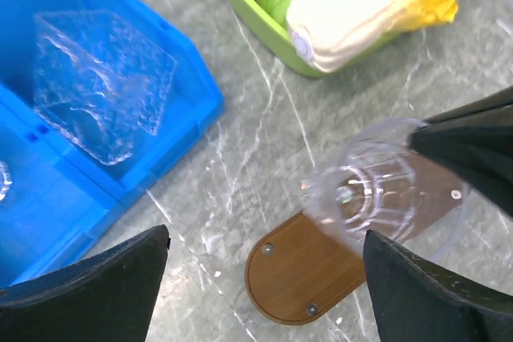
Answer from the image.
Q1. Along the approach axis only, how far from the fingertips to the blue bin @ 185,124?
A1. Roughly 20.1 cm.

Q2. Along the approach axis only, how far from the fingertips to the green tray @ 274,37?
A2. Roughly 31.4 cm.

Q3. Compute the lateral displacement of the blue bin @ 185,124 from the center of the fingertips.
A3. Left by 9.3 cm.

